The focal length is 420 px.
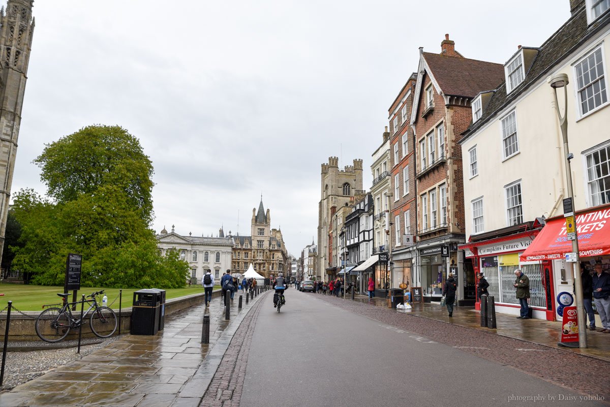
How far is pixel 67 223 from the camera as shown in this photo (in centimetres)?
3278

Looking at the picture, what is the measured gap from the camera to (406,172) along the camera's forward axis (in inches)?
1211

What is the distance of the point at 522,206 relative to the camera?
16.2 meters

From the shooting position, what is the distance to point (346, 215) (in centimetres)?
6581

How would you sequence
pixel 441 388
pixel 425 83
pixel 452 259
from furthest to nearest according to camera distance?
pixel 425 83, pixel 452 259, pixel 441 388

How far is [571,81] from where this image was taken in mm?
13500

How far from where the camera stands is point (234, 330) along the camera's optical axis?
462 inches

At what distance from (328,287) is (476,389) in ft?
148

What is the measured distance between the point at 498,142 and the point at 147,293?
1533 cm

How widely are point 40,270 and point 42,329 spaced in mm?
29055

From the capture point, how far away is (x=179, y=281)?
35.8 meters

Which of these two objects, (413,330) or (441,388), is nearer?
(441,388)

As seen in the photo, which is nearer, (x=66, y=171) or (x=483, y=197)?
(x=483, y=197)

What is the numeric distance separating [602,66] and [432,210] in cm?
1375

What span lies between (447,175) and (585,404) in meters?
19.1

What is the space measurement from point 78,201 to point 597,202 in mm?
32748

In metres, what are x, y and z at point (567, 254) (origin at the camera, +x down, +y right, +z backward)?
(1.17, 6.00, -9.70)

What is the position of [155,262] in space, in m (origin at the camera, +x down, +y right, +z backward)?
(4.35, -10.92, -31.05)

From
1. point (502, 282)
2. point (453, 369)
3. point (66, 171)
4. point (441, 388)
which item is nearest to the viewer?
point (441, 388)

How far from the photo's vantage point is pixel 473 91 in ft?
78.7

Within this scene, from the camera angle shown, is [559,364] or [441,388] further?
[559,364]

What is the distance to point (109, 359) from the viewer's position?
7.16m

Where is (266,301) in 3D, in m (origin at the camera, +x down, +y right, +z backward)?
(6.78, -2.69, -29.31)
